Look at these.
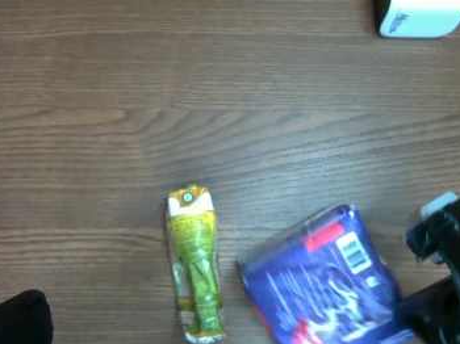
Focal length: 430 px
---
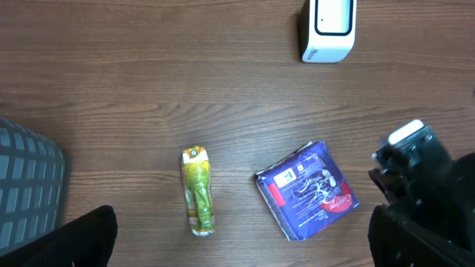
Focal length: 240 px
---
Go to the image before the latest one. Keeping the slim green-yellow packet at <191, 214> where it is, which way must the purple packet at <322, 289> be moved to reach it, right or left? left
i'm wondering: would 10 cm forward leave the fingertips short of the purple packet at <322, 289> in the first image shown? yes
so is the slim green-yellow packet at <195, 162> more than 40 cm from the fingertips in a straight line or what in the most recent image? no
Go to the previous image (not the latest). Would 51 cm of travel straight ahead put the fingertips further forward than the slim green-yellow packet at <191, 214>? yes
